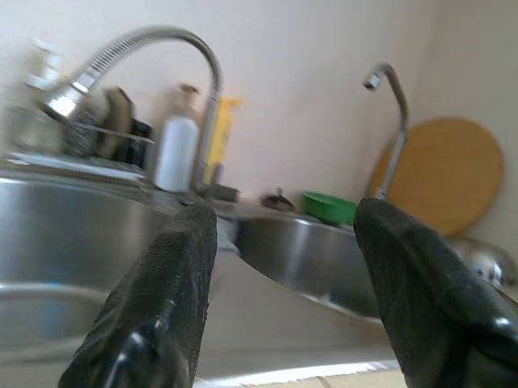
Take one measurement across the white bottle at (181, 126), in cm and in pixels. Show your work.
True size ≈ 19.0 cm
Edges: (169, 191), (189, 85)
Apparent size = √((189 − 169)² + (191 − 85)²) = 108 px
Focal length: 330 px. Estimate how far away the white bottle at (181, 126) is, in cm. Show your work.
Distance = focal length × true size ÷ apparent size = 330 × 19.0 ÷ 108 = 58.1 cm
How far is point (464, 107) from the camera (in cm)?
76.9
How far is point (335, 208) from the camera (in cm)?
68.4
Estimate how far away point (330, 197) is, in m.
0.810
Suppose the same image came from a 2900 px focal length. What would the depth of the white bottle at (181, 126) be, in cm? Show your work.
Distance = focal length × true size ÷ apparent size = 2900 × 19.0 ÷ 108 = 510.2 cm
